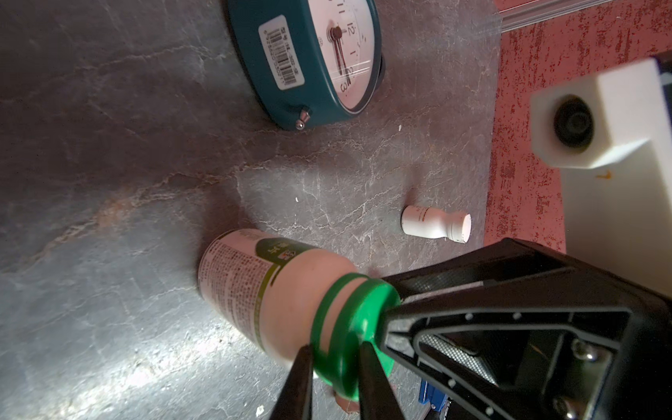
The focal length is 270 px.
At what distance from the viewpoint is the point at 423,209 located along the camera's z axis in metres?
0.322

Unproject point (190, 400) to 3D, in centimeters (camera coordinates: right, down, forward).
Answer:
(-8.6, 10.5, 15.9)

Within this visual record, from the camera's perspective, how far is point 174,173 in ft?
0.460

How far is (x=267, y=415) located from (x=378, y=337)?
15.8 centimetres

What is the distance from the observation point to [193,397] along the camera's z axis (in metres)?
0.160

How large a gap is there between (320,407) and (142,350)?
0.176 meters

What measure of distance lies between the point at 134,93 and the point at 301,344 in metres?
0.130

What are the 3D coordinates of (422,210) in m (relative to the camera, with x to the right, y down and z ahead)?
(0.104, 0.000, 0.321)

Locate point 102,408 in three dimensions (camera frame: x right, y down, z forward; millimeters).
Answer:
(-111, 88, 128)

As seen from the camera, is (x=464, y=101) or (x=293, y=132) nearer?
(x=293, y=132)

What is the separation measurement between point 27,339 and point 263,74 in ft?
0.500

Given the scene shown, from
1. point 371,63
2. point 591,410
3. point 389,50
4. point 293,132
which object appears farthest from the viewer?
point 389,50

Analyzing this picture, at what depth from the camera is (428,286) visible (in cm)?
12.6

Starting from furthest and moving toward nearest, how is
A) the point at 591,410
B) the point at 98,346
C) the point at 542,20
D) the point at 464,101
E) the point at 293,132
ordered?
the point at 542,20 > the point at 464,101 > the point at 293,132 > the point at 98,346 > the point at 591,410

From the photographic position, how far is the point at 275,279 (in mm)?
110

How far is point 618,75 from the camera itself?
0.086 meters

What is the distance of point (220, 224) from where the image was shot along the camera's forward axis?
162 mm

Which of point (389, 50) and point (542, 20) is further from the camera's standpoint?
point (542, 20)

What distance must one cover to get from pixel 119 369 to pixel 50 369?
25 millimetres

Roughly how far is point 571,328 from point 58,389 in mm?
202

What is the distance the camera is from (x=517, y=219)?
2.214 ft

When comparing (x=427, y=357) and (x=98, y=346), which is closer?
(x=427, y=357)

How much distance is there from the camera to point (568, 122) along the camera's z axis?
10.6 centimetres
